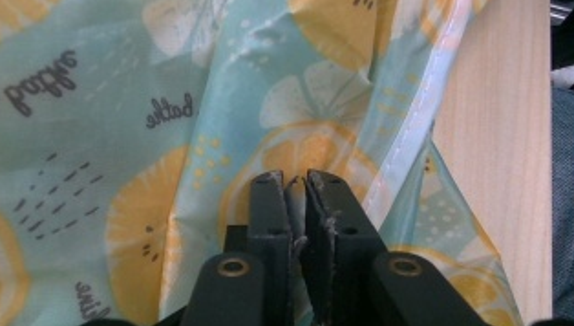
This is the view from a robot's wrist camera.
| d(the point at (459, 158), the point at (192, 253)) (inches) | 3.8 |
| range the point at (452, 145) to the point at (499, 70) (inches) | 1.6 |
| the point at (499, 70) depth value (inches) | 6.0 |
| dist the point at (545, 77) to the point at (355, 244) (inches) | 5.1 |
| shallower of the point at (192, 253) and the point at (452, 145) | point at (192, 253) |
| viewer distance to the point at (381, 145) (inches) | 3.7 |
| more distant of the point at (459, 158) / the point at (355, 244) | point at (459, 158) |
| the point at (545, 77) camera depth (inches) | 6.1 |
